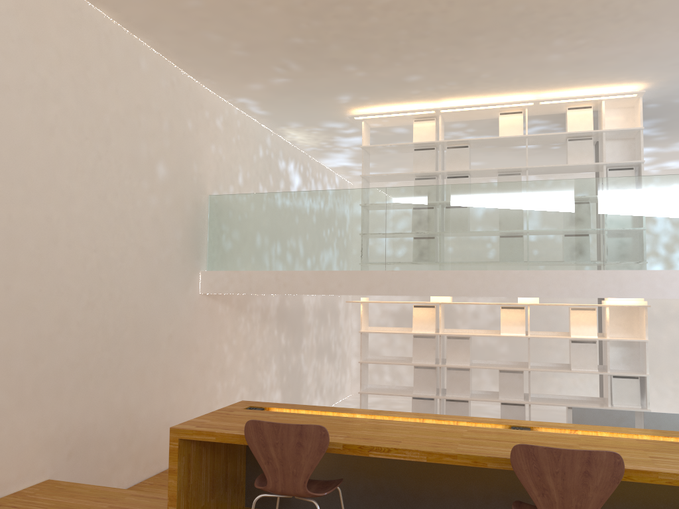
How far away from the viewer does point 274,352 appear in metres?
7.45

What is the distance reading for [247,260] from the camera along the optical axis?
5.74 meters

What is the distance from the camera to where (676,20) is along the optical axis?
14.5 feet

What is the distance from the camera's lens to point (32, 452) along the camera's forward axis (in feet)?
12.4

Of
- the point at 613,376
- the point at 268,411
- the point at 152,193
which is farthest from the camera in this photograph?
the point at 613,376

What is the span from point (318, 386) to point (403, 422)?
20.5ft

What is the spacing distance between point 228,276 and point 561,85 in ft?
12.2

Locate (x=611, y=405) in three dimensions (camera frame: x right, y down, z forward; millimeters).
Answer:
(2659, 1480, 5744)

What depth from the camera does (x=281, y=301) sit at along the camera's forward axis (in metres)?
7.69

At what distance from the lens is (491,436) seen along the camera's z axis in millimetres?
2682

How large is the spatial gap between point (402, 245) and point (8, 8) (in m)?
3.42

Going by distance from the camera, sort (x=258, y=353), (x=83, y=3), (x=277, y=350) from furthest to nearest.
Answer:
(x=277, y=350)
(x=258, y=353)
(x=83, y=3)

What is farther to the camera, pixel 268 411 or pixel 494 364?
pixel 494 364

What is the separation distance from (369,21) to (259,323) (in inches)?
150

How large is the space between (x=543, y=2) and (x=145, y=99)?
322 centimetres

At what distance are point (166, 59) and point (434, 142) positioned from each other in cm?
285

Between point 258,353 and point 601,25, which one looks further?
point 258,353

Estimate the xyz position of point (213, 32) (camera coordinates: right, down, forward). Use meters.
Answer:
(-1.02, -1.81, 4.79)

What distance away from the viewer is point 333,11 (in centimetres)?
445

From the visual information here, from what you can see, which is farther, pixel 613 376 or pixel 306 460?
pixel 613 376

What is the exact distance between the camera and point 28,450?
12.3 ft

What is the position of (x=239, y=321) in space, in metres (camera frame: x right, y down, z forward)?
(-1.12, 0.74, 6.54)

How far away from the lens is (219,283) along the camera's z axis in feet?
18.7
